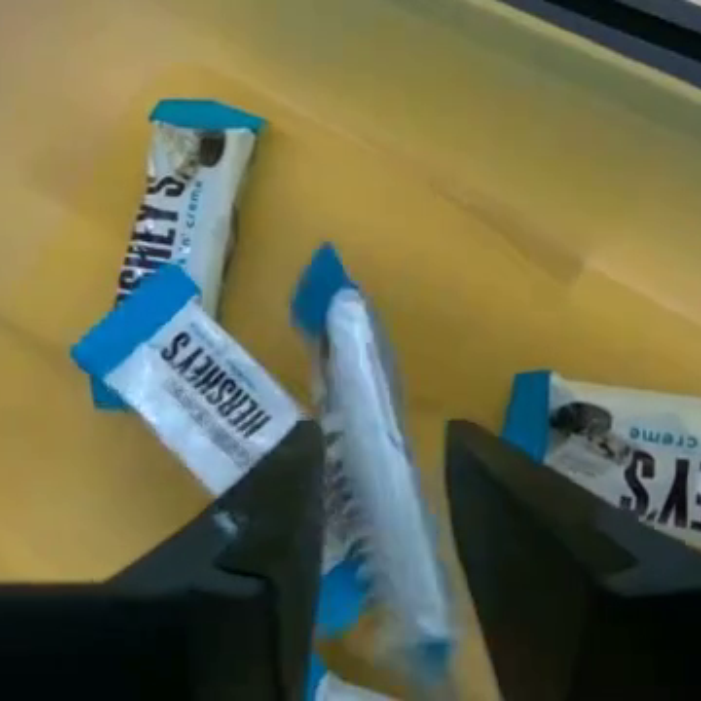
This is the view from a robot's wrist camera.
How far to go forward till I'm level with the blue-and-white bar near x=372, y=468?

0.8 in.

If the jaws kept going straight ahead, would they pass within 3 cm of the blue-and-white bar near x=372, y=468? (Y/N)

Y.

